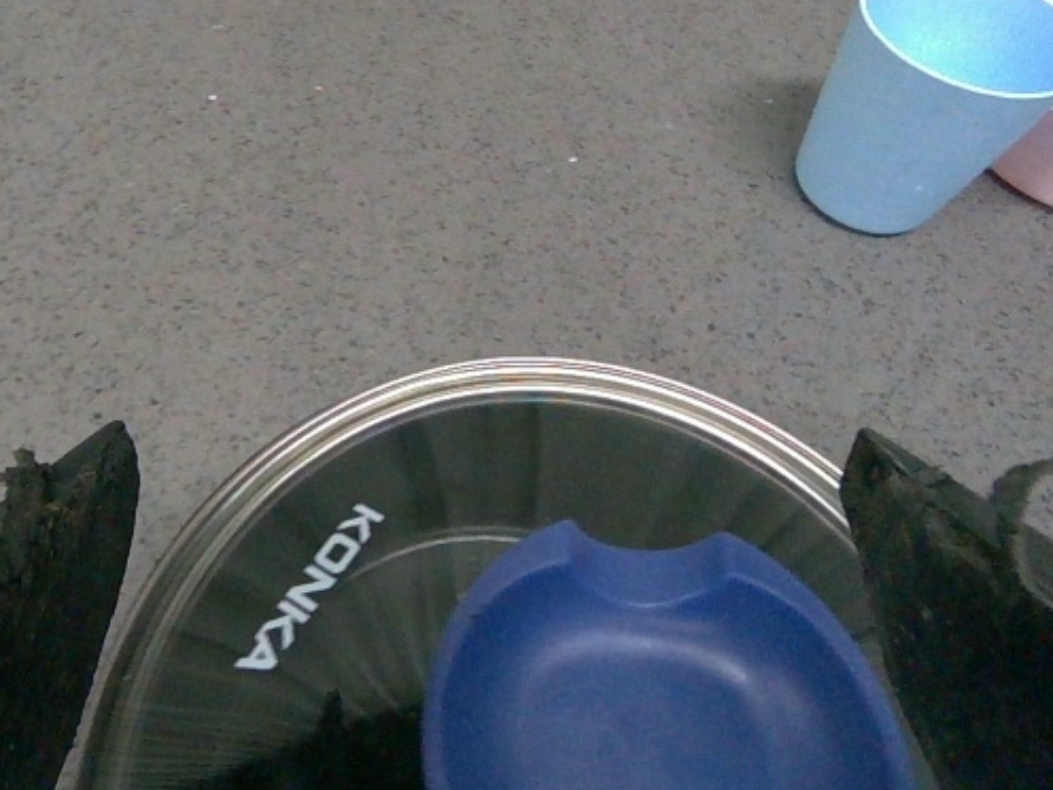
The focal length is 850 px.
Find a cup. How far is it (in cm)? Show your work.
Position in the image: (933, 128)
Opposite edges: (850, 25), (993, 161)
Size in pixels = sqrt((993 - 850)^2 + (161 - 25)^2) = 197 px
Real size ≈ 7.0 cm
Distance = focal length * real size / size in pixels = 850 * 7.0 / 197 = 30.2 cm
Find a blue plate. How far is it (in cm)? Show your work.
Position in the image: (599, 670)
Opposite edges: (436, 660), (865, 660)
Size in pixels = 865 - 436 = 429 px
Real size ≈ 5.5 cm
Distance = focal length * real size / size in pixels = 850 * 5.5 / 429 = 10.9 cm
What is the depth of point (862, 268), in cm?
33.1
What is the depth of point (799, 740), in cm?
10.7
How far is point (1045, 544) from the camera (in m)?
0.080
